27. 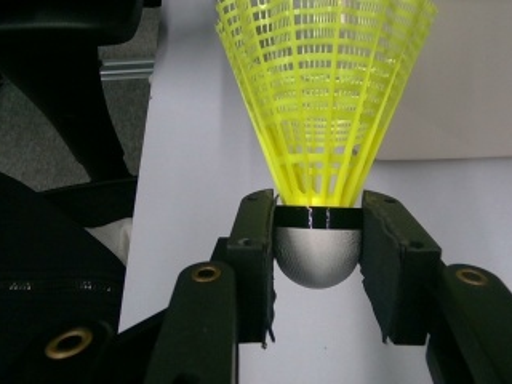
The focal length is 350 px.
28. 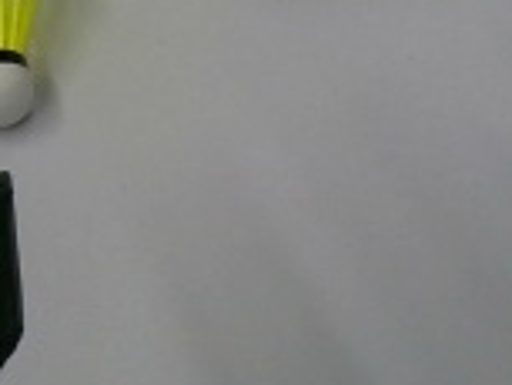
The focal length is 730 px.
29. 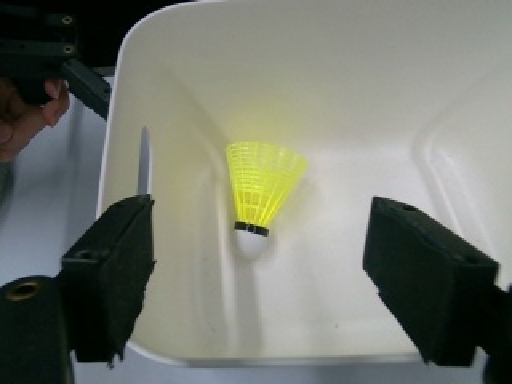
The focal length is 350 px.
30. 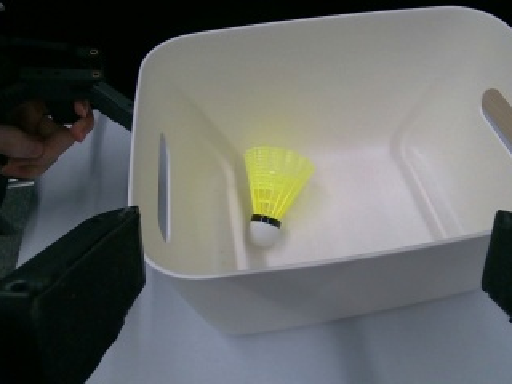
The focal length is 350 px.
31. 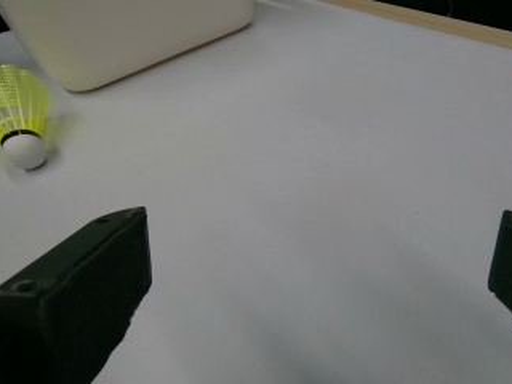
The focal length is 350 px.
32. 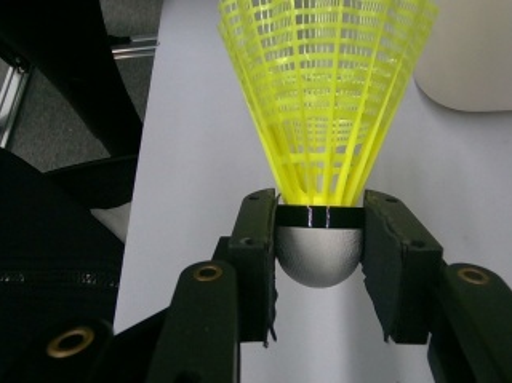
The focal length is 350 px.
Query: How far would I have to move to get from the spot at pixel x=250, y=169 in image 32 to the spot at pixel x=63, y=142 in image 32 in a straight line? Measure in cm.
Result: 111.2
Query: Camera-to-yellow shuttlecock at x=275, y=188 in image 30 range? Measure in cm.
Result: 30.1
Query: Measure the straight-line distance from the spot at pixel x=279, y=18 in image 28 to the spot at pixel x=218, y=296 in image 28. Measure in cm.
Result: 13.0
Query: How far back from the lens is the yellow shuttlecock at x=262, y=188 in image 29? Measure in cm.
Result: 25.7
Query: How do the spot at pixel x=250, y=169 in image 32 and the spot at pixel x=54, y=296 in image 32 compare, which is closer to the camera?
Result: spot at pixel x=250, y=169 in image 32
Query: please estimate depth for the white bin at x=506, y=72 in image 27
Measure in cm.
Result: 16.4
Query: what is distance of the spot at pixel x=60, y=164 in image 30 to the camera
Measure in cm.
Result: 38.0
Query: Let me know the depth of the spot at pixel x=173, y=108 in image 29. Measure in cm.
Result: 23.6
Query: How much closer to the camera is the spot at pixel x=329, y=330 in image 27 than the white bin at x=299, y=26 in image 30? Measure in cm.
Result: 4.0
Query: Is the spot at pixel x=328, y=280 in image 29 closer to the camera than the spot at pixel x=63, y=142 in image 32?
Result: yes
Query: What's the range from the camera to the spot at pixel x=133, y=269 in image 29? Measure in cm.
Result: 8.0
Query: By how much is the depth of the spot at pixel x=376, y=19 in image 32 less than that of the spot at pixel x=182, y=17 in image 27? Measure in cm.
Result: 28.9
